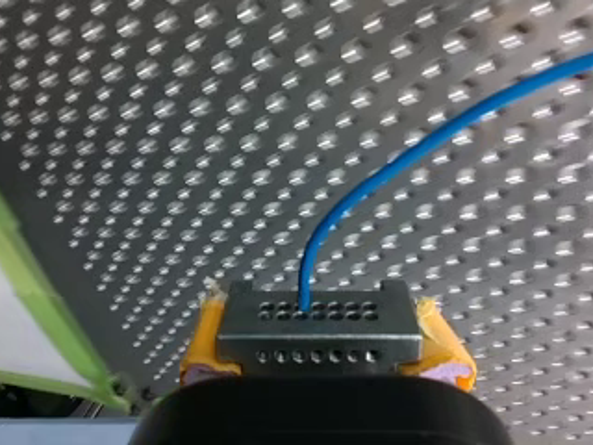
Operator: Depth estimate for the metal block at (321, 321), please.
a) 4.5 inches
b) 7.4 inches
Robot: a
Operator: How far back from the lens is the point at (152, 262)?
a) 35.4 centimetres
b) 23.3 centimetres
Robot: a
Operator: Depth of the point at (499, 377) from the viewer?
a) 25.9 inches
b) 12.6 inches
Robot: b
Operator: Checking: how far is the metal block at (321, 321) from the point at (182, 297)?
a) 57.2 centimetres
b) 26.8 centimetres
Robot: b
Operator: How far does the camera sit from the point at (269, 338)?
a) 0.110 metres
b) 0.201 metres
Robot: a
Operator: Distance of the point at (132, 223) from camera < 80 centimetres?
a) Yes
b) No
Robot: a
